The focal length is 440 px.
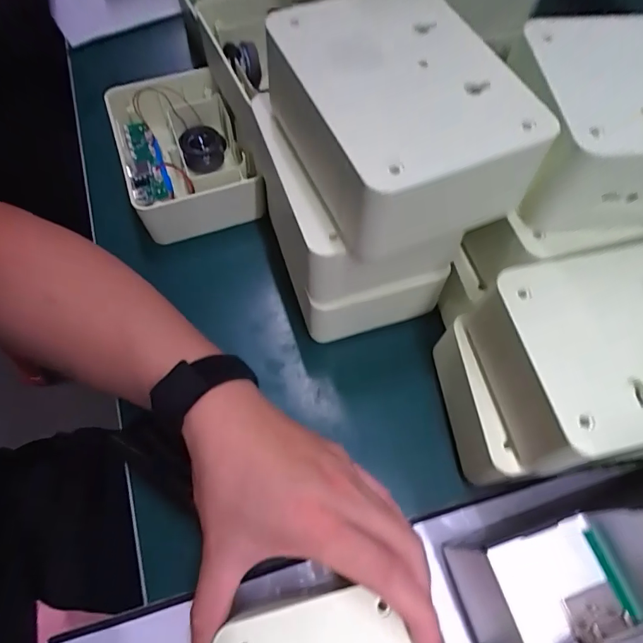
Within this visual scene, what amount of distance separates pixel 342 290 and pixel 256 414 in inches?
3.84

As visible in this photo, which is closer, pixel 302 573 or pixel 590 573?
pixel 590 573

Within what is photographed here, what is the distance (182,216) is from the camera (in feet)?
1.18

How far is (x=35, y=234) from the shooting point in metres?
0.30

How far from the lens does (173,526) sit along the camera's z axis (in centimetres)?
27.3

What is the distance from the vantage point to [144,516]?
0.28 metres

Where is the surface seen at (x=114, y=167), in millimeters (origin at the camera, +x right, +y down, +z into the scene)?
(-166, -123, 354)

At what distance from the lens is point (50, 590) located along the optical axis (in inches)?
12.88

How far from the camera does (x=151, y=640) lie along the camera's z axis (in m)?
0.26

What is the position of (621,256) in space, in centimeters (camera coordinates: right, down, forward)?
(16.6, -3.6, 24.6)

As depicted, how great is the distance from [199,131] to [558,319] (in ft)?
1.10

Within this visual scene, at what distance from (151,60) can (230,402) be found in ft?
1.89

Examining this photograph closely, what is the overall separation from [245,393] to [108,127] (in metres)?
0.26

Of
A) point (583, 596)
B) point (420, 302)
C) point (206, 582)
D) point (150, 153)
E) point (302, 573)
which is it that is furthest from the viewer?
point (150, 153)

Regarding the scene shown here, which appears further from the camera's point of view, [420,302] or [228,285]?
[228,285]

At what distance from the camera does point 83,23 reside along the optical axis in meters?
0.66

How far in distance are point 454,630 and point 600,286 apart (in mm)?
216

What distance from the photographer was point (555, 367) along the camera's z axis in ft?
0.71

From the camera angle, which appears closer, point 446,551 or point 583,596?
point 583,596

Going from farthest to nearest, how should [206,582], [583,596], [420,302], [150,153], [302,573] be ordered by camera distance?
[150,153]
[420,302]
[302,573]
[206,582]
[583,596]

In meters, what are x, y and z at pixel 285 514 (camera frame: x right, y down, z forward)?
(-0.018, 0.096, 0.219)

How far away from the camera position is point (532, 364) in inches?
8.64

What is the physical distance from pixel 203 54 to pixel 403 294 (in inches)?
11.31
